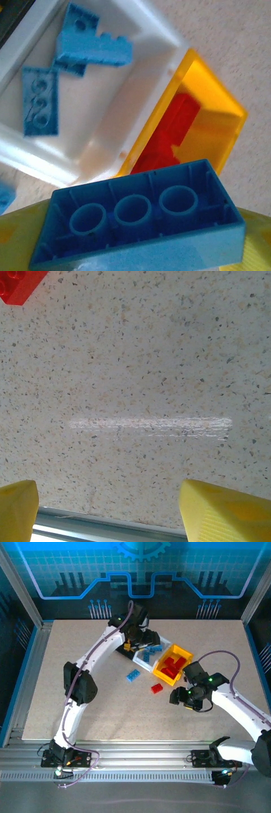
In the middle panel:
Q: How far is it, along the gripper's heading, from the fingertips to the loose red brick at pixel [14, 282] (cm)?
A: Looks like 11.1 cm.
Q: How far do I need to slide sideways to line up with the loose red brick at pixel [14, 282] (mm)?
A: About 66 mm left.
